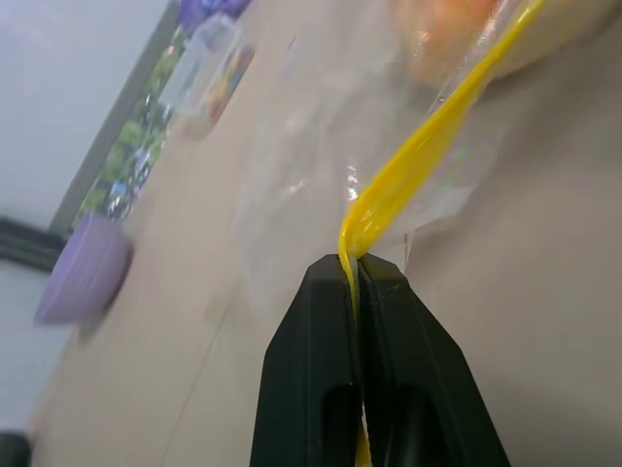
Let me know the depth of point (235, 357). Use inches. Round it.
7
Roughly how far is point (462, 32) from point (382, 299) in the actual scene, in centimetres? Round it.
10
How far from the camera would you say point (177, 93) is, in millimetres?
388
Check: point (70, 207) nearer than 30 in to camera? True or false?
True.
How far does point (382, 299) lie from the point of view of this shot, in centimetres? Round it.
7
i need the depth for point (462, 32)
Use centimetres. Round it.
12
